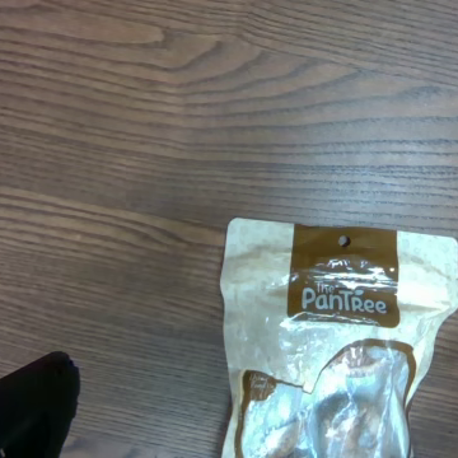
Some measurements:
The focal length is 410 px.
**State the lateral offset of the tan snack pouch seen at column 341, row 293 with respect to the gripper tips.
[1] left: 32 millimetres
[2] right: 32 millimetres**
[2] right: 32 millimetres

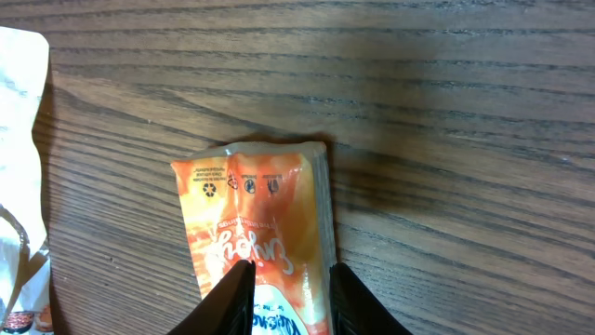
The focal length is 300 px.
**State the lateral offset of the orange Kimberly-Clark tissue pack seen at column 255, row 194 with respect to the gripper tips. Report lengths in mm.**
Left: 12 millimetres.

